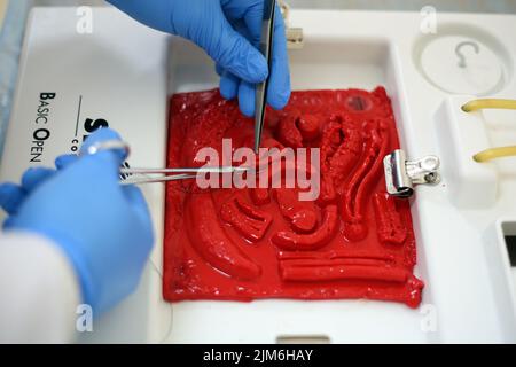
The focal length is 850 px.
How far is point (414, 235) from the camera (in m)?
0.658
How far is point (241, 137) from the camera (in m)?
0.697
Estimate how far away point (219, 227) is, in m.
0.647
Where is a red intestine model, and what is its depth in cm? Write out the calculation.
Pixel: (284, 223)
Edges: (167, 204), (408, 209)
Apparent size = √((408 - 167)² + (209 - 204)²) = 241 px
Actual size ≈ 18.5 cm
Depth = focal length · actual size / apparent size = 850 · 18.5 / 241 = 65.2 cm
